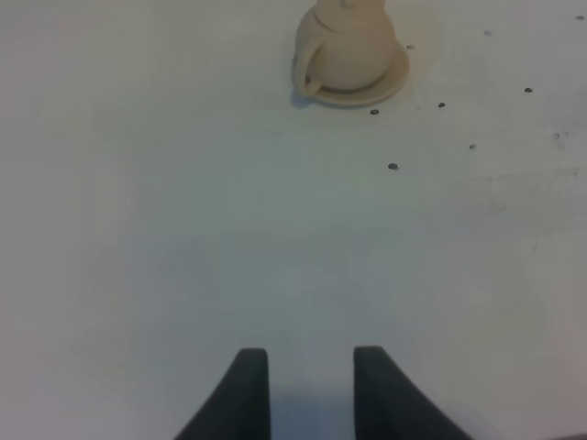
> please estimate depth for the spot at pixel [174, 415]
352 mm
> Depth reading at the spot at pixel [297, 360]?
366 mm
> Give the depth of the spot at pixel [114, 178] relative to the camera.
465 mm
> What is the distance between the camera and the spot at pixel [493, 60]?
515 mm
> What's the depth of the spot at pixel [479, 169] in this frame?
446 mm
